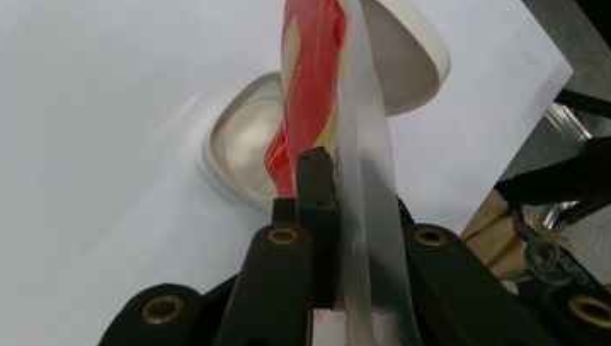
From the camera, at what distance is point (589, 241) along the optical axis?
4.436ft

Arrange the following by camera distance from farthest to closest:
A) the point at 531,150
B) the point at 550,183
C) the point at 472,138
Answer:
1. the point at 531,150
2. the point at 550,183
3. the point at 472,138

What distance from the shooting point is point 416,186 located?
36.0cm

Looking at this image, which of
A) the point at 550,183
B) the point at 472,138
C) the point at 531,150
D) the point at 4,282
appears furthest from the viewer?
the point at 531,150

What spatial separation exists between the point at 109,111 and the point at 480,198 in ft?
1.164

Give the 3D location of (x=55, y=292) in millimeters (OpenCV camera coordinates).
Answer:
(-180, 86, 259)

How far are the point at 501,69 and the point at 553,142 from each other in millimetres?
1178

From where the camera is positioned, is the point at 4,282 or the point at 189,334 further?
the point at 4,282

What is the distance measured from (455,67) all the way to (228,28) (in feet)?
0.751

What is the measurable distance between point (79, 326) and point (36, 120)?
6.01 inches

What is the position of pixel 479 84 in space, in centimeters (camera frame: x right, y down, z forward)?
(18.1, -9.2, 38.9)

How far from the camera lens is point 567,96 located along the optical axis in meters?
1.276

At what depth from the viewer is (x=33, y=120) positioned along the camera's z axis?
25.9cm

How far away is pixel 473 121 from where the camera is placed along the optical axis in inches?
15.16

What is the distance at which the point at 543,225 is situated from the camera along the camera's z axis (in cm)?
46.3

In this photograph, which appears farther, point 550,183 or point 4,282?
point 550,183

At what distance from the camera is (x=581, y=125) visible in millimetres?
1338

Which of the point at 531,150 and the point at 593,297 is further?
the point at 531,150

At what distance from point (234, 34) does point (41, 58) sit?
14.4 cm

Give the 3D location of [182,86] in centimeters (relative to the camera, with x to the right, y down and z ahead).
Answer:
(-9.9, -7.0, 29.4)

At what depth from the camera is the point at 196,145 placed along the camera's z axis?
29.6cm

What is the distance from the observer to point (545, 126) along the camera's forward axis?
52.78 inches

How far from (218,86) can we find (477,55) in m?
0.270
